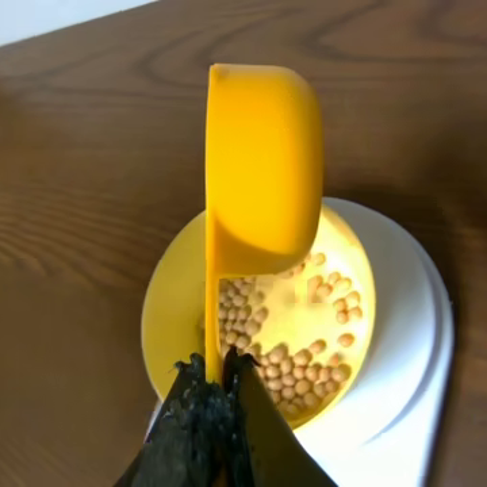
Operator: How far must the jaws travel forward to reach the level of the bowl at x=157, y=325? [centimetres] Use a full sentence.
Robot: Measured along the approach axis, the fingertips are short of the bowl at x=157, y=325 by 12.1 centimetres.
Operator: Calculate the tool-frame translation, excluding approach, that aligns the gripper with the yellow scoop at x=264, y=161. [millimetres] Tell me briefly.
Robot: Shift 14 millimetres to the right and 46 millimetres up.
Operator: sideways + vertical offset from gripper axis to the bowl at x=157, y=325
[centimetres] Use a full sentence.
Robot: The gripper should go 2.5 centimetres to the left and 6.6 centimetres down.
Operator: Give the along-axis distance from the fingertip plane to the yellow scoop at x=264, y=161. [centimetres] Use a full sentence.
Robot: Depth-wise, along the approach, the yellow scoop at x=264, y=161 lies in front of the fingers by 2.8 centimetres.
